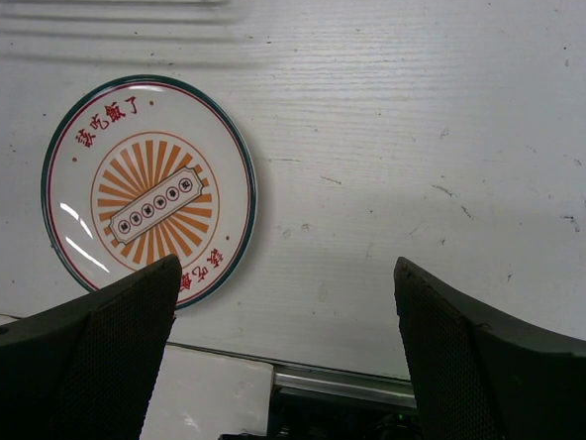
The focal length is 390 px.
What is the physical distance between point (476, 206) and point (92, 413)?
0.828ft

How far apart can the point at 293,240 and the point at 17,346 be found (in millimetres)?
232

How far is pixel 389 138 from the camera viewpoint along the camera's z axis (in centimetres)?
27.3

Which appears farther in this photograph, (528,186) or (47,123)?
(47,123)

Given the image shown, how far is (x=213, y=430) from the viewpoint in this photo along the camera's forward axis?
31.3 centimetres

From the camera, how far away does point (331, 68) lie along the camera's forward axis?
279 mm

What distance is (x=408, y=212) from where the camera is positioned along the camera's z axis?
0.274m

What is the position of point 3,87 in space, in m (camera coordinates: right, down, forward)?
(-0.251, -0.115, 0.339)

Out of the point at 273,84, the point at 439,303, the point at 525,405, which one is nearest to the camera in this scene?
the point at 525,405

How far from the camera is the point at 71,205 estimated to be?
319 millimetres

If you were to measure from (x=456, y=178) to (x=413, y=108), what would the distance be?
0.058 m

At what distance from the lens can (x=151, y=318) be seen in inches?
4.81

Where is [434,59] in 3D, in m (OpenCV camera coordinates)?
(0.097, -0.110, 0.264)

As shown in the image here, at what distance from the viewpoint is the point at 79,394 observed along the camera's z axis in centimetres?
8.4

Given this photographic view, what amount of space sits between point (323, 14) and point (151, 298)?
24.1cm

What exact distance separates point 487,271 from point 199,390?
24.0 cm

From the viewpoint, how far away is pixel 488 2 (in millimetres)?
254

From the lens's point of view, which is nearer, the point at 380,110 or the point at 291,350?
the point at 380,110

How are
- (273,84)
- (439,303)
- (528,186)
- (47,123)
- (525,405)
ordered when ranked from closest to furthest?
(525,405), (439,303), (528,186), (273,84), (47,123)

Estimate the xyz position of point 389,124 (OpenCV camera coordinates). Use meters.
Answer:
(0.068, -0.068, 0.273)

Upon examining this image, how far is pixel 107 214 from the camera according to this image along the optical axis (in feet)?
1.038

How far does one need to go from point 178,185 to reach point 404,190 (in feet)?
0.558

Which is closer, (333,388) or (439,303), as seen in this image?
(439,303)
